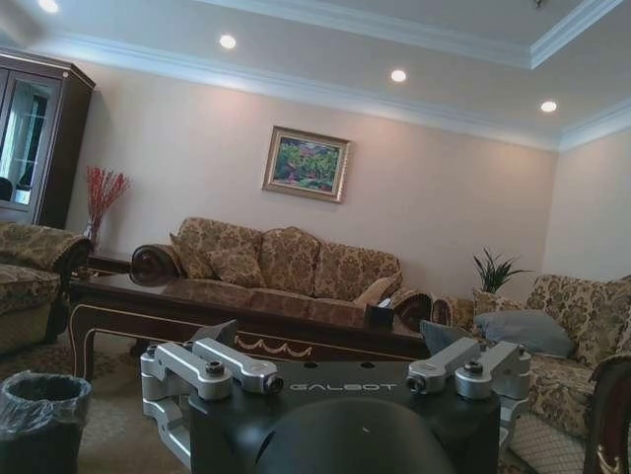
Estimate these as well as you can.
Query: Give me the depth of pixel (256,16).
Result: 289.8 centimetres.
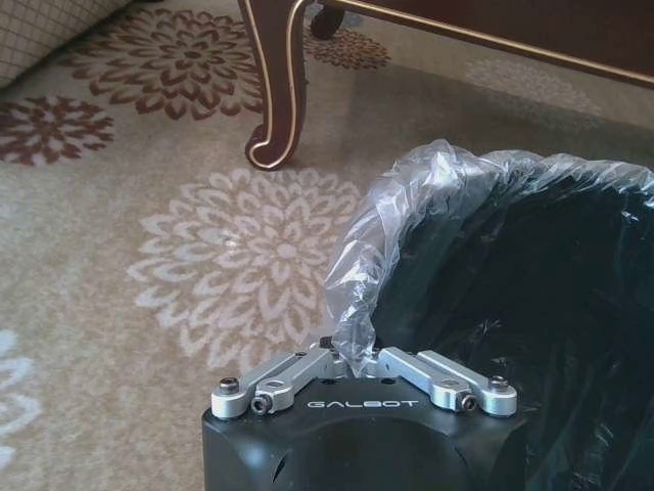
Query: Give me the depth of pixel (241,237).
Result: 64.3 centimetres.
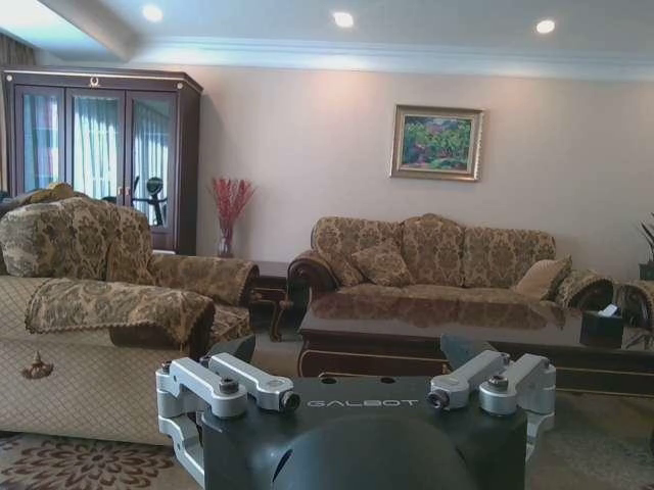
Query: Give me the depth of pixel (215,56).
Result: 363.8 centimetres.
